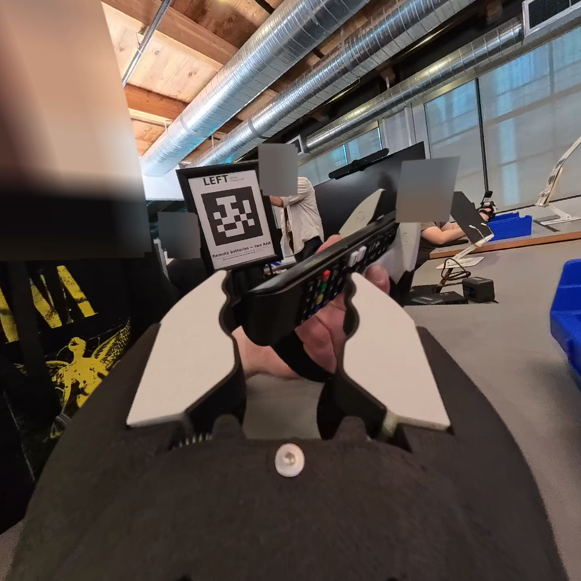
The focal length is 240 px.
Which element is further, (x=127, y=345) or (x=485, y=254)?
(x=485, y=254)

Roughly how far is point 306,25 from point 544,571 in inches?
127.88

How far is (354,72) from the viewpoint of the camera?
2.825 metres

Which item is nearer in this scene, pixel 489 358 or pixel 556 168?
pixel 489 358

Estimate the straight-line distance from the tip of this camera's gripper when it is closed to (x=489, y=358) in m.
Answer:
0.284

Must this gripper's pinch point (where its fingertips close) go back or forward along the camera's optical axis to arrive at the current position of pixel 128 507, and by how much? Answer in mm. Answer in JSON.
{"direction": "back", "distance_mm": 101}

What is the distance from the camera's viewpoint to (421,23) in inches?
91.93

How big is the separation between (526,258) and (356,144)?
474.4 centimetres

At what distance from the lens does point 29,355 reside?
0.223 metres

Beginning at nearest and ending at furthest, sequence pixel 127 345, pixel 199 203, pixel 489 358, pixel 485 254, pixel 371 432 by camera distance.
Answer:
pixel 371 432 → pixel 489 358 → pixel 127 345 → pixel 199 203 → pixel 485 254

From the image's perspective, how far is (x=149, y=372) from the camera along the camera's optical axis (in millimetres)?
71

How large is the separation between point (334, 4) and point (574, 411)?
3127 mm

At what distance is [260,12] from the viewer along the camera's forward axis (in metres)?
2.624

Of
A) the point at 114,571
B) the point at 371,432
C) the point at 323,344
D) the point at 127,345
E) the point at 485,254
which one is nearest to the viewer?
the point at 114,571

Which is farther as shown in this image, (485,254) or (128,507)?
(485,254)

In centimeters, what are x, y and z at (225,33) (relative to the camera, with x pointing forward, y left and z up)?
(277.0, 73.8, 292.1)

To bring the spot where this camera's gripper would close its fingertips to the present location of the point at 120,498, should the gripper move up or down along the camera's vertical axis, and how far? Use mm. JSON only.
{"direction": "down", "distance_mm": 46}

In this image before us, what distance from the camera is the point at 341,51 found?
8.763 ft

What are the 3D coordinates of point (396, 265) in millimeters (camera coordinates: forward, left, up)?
(205, -89, 21)

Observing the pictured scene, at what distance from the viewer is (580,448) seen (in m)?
0.165

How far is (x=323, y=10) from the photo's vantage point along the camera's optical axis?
2091mm

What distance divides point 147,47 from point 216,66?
737 mm

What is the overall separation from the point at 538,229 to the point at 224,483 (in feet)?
7.239

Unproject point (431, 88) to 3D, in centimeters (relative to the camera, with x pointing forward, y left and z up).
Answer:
(350.1, -202.3, 290.5)

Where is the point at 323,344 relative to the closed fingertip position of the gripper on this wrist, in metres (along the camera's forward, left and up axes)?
(0.038, -0.025, -0.049)

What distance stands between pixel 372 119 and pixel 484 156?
184.5 centimetres

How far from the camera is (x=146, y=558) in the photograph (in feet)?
0.124
